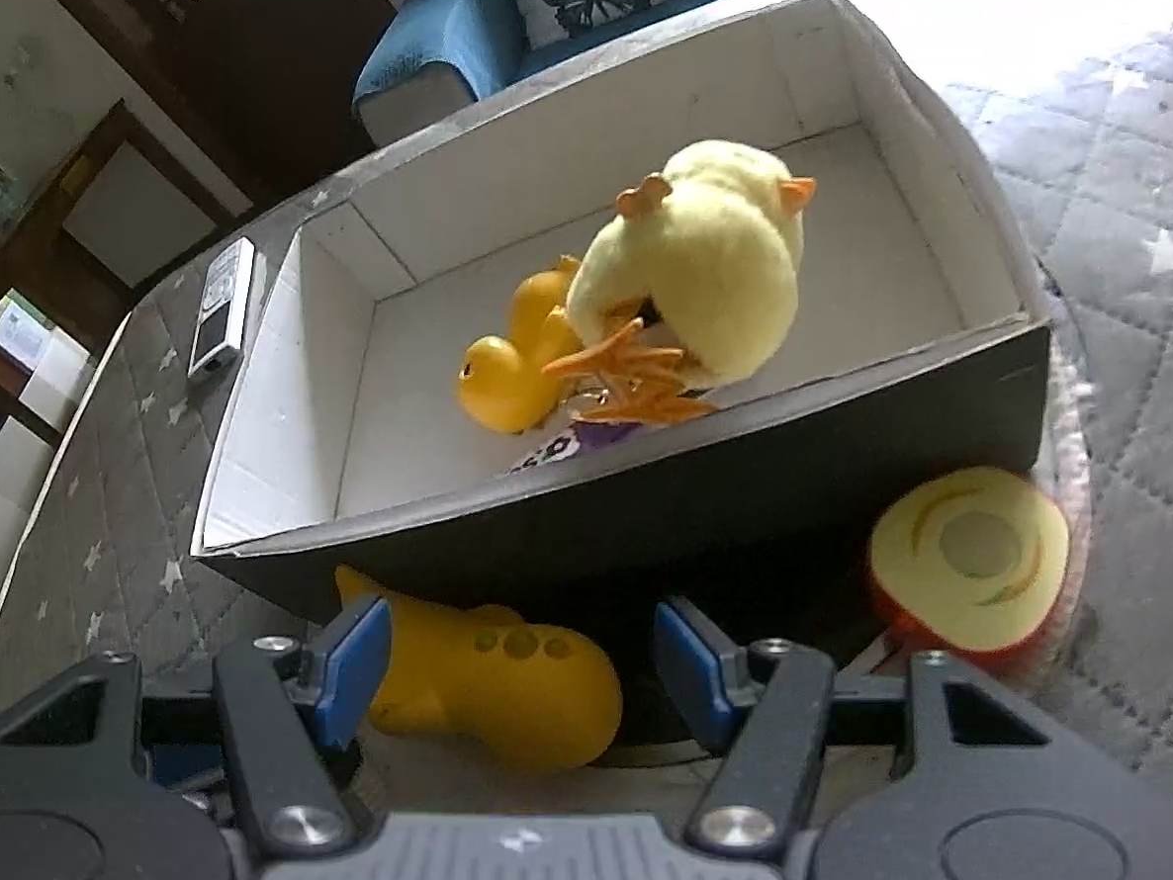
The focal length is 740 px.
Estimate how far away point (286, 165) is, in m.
2.368
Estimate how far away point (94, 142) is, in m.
1.898
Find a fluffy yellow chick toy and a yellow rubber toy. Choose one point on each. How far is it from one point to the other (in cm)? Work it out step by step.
Fluffy yellow chick toy: at (704, 246), depth ≈ 16.9 cm
Yellow rubber toy: at (522, 688), depth ≈ 18.5 cm
Gap across the image ≈ 12.0 cm
Depth gap = 18.5 - 16.9 = 1.6 cm
Distance = √(gap across the image² + depth gap²) = √(12.0² + 1.6²) = 12.1 cm
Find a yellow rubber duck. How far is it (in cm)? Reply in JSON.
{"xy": [506, 389], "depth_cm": 26.8}
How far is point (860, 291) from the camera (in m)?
0.239
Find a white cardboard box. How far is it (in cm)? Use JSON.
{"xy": [907, 371], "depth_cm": 14.6}
